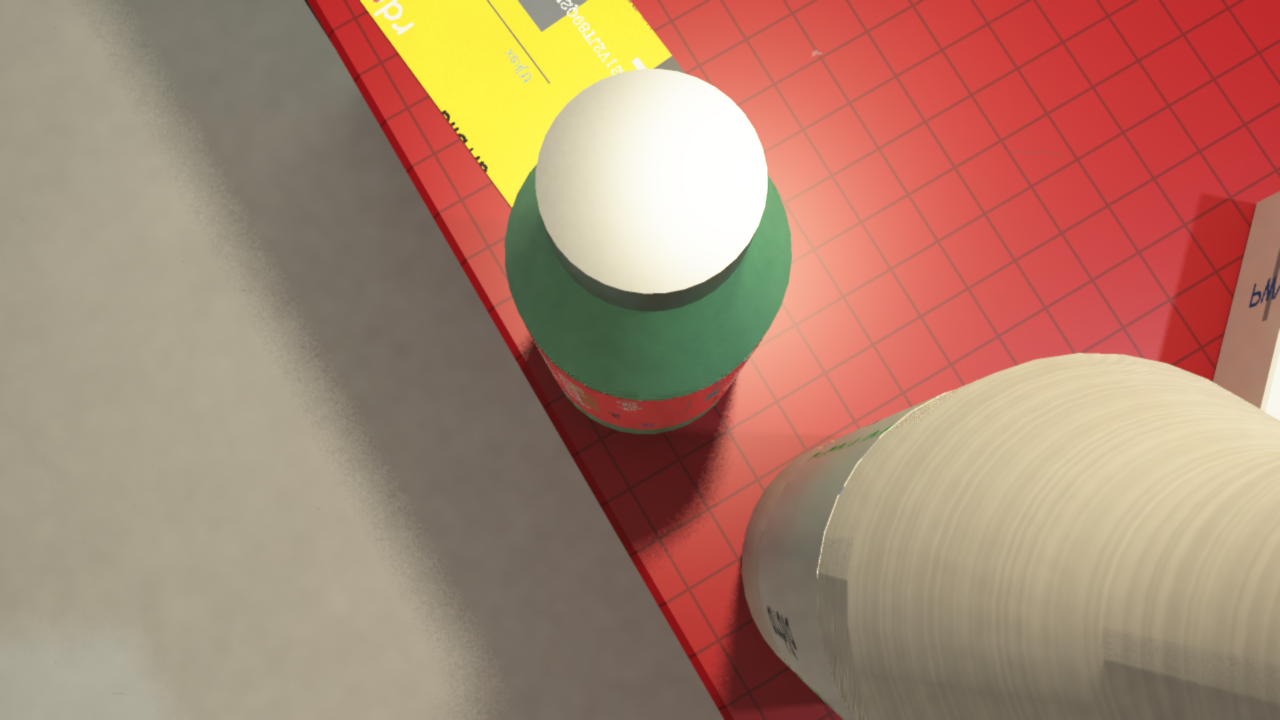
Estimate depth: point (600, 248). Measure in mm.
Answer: about 150 mm
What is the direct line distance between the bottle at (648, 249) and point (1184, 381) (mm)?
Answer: about 65 mm
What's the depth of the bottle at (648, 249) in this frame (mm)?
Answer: about 150 mm
